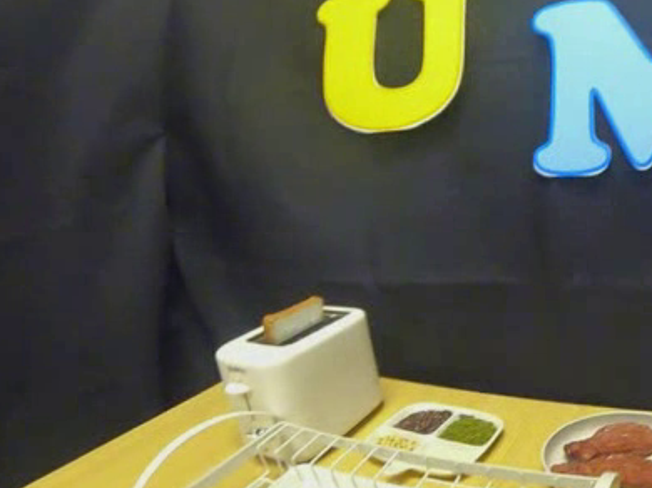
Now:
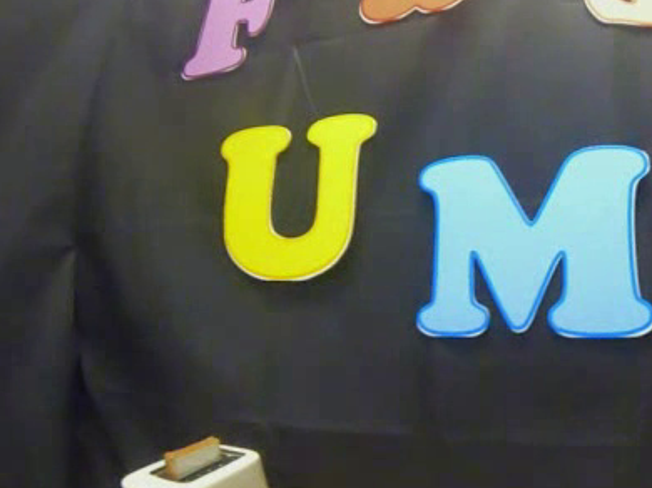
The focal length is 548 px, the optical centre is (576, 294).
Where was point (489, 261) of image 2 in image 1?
[610, 98]
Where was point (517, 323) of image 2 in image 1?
[641, 160]
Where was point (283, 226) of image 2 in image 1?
[387, 78]
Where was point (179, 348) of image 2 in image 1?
[277, 215]
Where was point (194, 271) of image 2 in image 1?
[292, 136]
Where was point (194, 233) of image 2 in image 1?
[291, 98]
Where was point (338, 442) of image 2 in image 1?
[448, 298]
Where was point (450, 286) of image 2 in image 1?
[569, 125]
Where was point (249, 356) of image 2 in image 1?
[354, 215]
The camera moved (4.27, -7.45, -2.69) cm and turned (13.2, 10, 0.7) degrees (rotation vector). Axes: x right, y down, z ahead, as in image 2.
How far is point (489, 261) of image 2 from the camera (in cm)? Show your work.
In image 1: (610, 98)
Lens distortion: too large to triangulate
Estimated depth ~ 77.7 cm
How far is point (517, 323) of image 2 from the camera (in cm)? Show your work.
In image 1: (641, 160)
Lens distortion: too large to triangulate
Estimated depth ~ 77.1 cm
